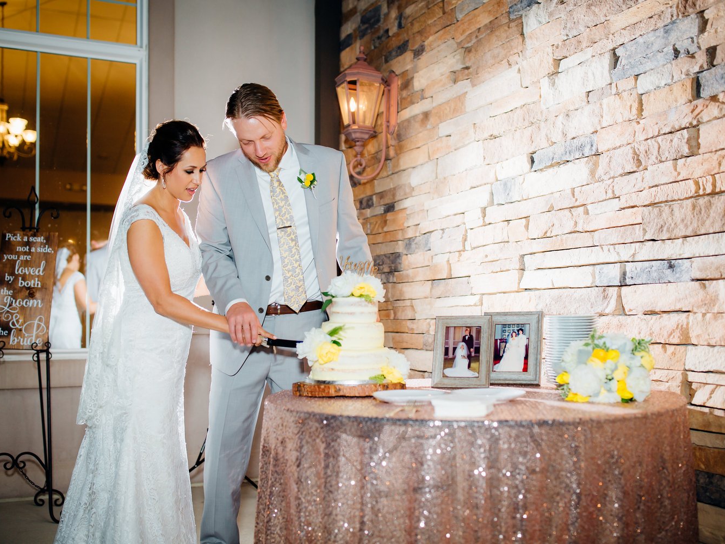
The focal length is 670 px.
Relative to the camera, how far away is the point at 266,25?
4586mm

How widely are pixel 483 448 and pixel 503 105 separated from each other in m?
1.92

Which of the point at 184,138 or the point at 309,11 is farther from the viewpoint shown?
the point at 309,11

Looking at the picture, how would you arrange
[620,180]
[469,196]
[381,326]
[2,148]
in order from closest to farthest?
1. [381,326]
2. [620,180]
3. [469,196]
4. [2,148]

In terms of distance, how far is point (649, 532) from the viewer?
1.48 metres

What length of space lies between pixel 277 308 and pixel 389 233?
1.57 metres

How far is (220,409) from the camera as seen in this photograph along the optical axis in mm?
2475

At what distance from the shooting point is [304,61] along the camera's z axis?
4641mm

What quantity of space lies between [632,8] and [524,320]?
3.77 feet

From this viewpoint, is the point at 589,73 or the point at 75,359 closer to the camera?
the point at 589,73

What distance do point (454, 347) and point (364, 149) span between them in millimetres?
2360

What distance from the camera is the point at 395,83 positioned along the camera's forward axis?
3840mm

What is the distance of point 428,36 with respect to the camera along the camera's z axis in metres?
3.54

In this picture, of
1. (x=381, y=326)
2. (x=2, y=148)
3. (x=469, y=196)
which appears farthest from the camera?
(x=2, y=148)

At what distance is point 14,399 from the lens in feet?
13.1

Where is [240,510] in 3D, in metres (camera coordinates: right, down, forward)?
(-0.67, 1.31, 3.68)

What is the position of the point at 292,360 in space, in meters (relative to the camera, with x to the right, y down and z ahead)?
(-0.26, 0.33, 2.52)

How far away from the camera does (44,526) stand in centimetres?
345

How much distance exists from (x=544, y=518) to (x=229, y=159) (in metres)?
1.78

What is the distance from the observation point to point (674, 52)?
2.13 meters

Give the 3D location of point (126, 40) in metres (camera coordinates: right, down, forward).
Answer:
(-1.55, -1.52, 4.40)

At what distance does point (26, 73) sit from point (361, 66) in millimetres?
2128

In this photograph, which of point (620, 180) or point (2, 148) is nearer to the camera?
point (620, 180)
